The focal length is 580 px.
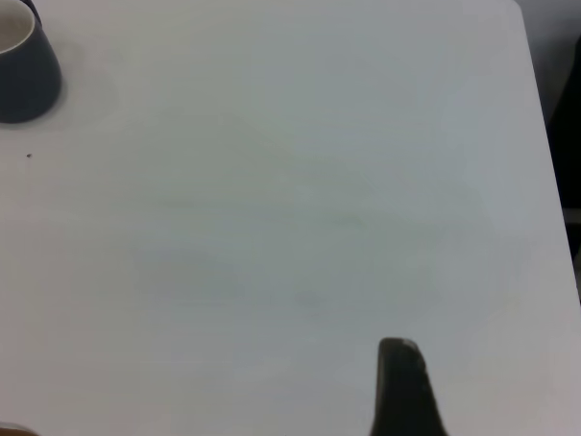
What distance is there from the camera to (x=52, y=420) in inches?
17.31

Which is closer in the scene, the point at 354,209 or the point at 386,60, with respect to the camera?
the point at 354,209

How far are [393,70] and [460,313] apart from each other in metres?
0.28

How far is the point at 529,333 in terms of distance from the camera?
504 mm

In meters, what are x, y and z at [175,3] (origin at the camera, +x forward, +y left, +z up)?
(0.672, 0.131, 0.245)

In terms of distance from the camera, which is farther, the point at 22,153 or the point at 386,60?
the point at 386,60

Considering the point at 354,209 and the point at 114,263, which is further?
the point at 354,209

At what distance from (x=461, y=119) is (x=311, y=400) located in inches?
13.20

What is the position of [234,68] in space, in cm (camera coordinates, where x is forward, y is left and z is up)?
(63.0, 6.0, 16.1)

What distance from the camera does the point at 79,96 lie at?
594 mm

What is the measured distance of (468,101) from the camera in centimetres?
63.2

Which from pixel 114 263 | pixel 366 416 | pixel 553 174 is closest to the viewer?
pixel 366 416

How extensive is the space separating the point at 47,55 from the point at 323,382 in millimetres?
390

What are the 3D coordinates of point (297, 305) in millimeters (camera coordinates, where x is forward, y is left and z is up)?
(500, -6, -75)

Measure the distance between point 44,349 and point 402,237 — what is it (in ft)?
1.05

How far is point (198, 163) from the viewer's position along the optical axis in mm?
565

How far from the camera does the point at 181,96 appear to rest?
1.983ft

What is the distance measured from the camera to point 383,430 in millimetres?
92

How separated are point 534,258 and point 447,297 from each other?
0.312ft

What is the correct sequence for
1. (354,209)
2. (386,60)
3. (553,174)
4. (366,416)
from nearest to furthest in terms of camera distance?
(366,416) → (354,209) → (553,174) → (386,60)

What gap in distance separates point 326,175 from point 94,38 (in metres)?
0.30

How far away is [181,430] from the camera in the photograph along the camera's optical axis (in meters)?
0.44

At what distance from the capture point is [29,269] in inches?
19.62
